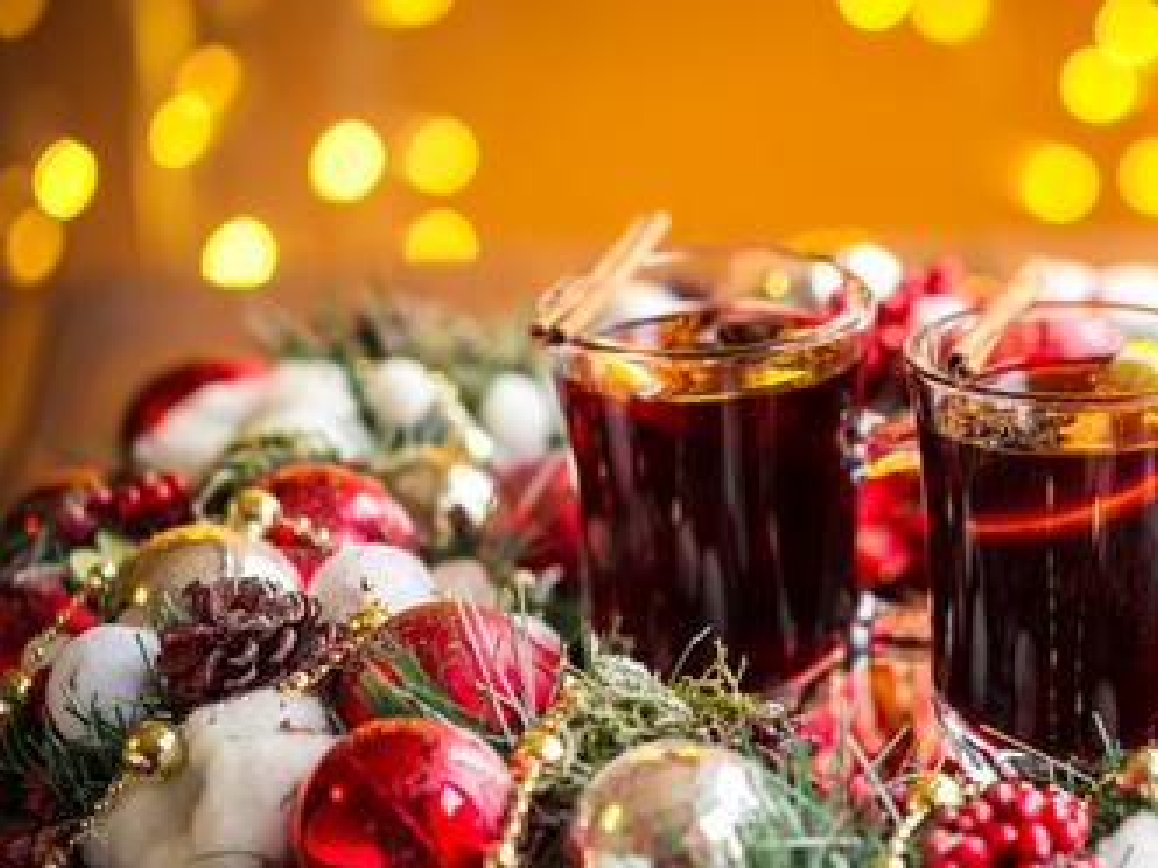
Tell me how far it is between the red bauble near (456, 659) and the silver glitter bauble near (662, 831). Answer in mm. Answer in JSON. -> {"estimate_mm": 89}
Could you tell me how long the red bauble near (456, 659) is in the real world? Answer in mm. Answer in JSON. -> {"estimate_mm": 50}
